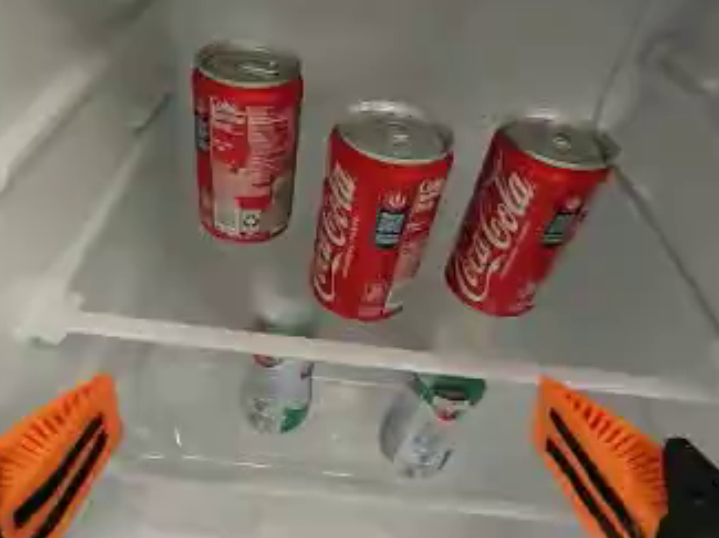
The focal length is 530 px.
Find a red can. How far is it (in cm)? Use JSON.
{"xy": [390, 158], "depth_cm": 22.5}
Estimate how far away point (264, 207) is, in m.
0.307
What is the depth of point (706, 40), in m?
0.356
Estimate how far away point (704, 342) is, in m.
0.314
